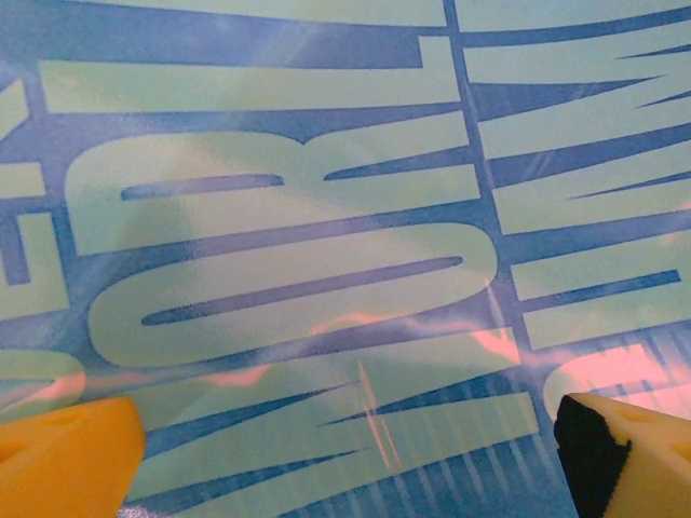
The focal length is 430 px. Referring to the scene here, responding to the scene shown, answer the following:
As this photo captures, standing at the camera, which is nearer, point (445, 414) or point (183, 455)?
point (183, 455)

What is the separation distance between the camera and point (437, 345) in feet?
0.424

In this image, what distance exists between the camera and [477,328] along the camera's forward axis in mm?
134

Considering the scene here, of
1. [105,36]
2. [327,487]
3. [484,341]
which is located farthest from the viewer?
[484,341]

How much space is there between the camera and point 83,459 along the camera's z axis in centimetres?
7.7

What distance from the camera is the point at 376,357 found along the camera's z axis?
12.1cm

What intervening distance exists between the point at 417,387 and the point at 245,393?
0.166 ft

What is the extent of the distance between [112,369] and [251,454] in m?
0.040

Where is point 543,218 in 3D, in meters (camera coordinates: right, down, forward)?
(0.072, -0.015, 0.149)

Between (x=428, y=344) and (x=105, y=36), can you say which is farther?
(x=428, y=344)

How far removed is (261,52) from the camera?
0.105 meters

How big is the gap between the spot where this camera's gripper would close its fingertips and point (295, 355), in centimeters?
2.4

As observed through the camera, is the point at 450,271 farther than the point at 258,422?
Yes

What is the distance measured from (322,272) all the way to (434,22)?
0.083m

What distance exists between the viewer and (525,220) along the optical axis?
5.68 inches

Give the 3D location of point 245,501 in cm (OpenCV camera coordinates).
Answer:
(-2.4, 6.0, 10.6)

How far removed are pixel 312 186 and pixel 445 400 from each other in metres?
0.075

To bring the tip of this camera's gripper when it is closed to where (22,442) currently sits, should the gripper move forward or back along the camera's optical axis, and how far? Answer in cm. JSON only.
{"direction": "back", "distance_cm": 2.2}

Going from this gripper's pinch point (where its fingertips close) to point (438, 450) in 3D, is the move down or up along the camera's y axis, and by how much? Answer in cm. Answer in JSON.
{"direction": "down", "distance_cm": 2.1}

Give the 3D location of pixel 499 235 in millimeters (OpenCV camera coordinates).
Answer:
(52, -8, 139)

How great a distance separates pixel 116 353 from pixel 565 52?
17.2 cm

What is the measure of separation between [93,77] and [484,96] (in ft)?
0.362

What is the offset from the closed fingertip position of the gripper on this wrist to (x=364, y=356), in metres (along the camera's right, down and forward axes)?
(0.006, -0.007, 0.026)

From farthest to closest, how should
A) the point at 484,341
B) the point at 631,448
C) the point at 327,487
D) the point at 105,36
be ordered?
1. the point at 484,341
2. the point at 327,487
3. the point at 105,36
4. the point at 631,448

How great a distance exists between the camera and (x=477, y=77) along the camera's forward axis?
135mm

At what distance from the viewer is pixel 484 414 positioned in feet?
0.421

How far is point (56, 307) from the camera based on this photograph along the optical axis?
0.088 m
